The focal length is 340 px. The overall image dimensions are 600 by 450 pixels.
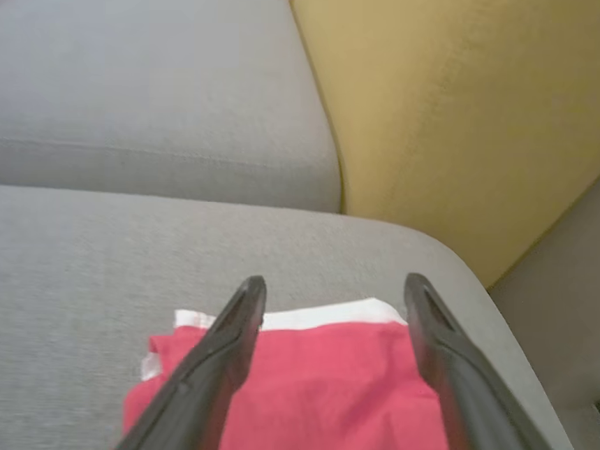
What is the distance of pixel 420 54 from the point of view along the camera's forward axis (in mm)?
378

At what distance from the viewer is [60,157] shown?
403mm

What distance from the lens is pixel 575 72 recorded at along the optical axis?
323 mm

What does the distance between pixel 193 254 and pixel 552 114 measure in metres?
0.38

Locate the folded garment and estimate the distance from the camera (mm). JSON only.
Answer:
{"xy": [314, 405], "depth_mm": 201}

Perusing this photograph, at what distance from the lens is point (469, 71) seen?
33.5 centimetres

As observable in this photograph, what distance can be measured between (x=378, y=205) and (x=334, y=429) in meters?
0.32

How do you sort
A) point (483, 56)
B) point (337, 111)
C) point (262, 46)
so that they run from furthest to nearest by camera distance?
point (262, 46), point (337, 111), point (483, 56)

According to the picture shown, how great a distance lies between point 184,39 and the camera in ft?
2.22

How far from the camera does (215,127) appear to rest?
1.558 ft

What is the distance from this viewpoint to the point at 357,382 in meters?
0.21

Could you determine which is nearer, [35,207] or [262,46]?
[35,207]

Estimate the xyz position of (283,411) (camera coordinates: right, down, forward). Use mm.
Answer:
(-10, 111, 197)

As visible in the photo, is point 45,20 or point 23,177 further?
point 45,20

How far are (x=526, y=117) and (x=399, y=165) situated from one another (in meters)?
0.14

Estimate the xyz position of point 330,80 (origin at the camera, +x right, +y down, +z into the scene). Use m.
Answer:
(0.060, -0.282, 0.697)

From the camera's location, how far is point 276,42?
0.81 m

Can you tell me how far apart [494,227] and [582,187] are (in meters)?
0.12
